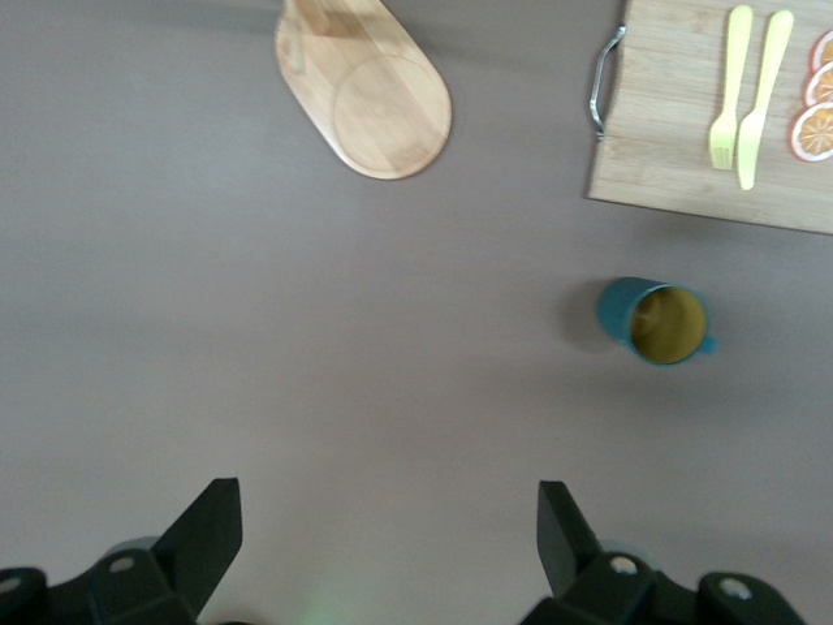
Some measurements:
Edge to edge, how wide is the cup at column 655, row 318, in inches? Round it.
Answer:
About 4 in.
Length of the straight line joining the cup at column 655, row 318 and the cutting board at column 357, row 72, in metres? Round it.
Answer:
Looks like 0.43 m.
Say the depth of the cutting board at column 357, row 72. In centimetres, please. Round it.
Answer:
It's 54 cm away.
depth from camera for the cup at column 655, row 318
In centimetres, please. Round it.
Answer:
Around 57 cm.
